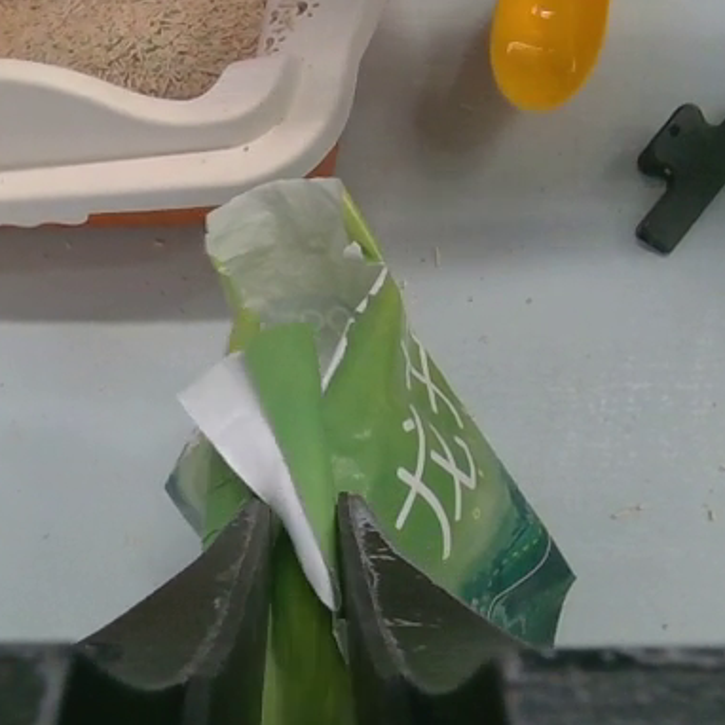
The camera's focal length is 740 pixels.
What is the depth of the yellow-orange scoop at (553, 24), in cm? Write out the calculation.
True size ≈ 5.7 cm
Endpoints: (496, 15), (604, 32)
Size in the image = √((604 − 496)² + (32 − 15)²) = 109 px
Distance from the camera = focal length × true size ÷ size in the image = 740 × 5.7 ÷ 109 = 38.7 cm
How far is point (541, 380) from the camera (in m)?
0.396
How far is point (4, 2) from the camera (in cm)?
57.3
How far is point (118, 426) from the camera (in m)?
0.468
